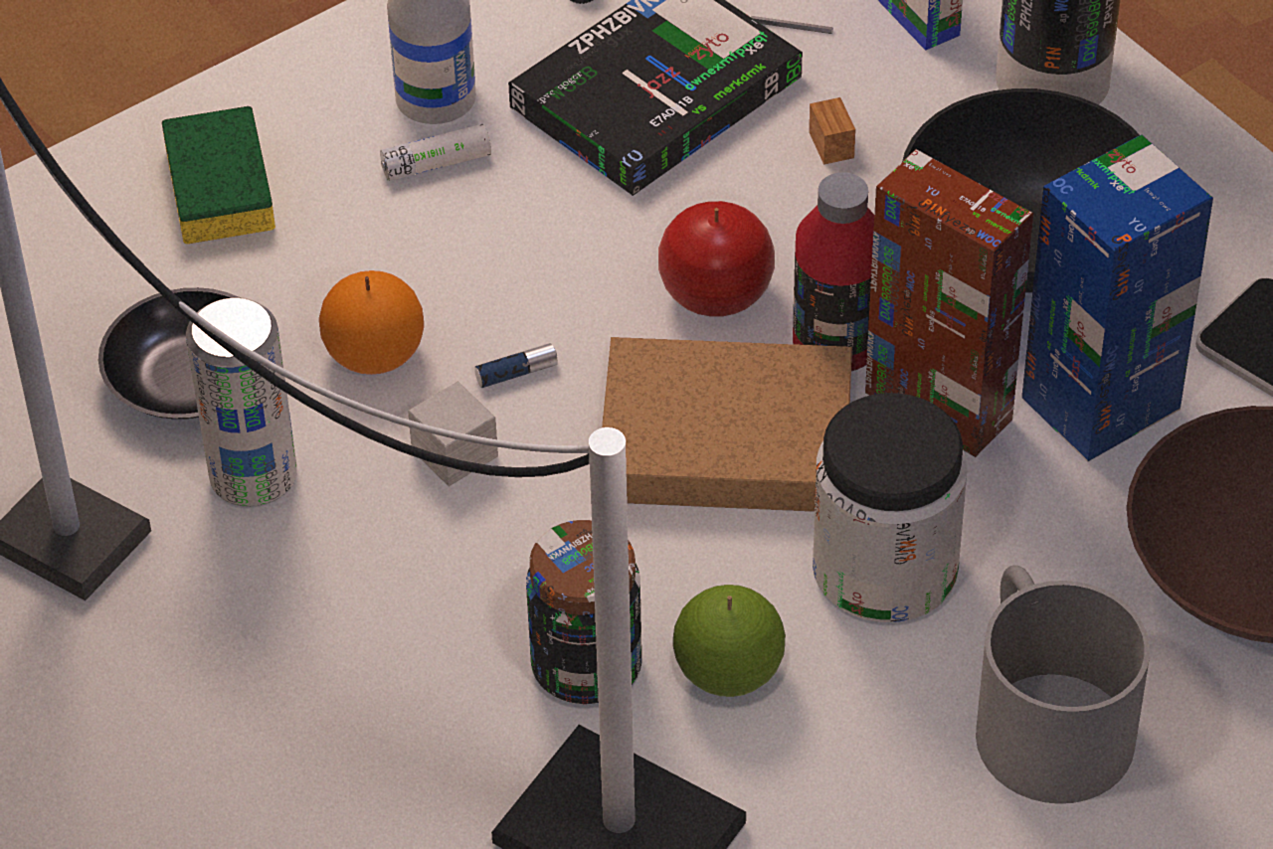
[request] Please report the distance between the lens and pixel column 691, row 626. Measure in m.
[reply] 1.97 metres
[request] dist the box at column 1115, row 295 to the battery at column 516, row 365? Measure in m.
[reply] 0.38 metres
[request] What is the true 3D distance from pixel column 1073, row 362 to pixel column 696, row 242? Measure in m.
[reply] 0.25 metres
[request] How far does the camera sit from the battery at column 516, row 365? Measure in m.
[reply] 2.16 metres
[request] How much distance separates the camera from the box at column 1115, row 295? Measure in m.
[reply] 2.01 metres
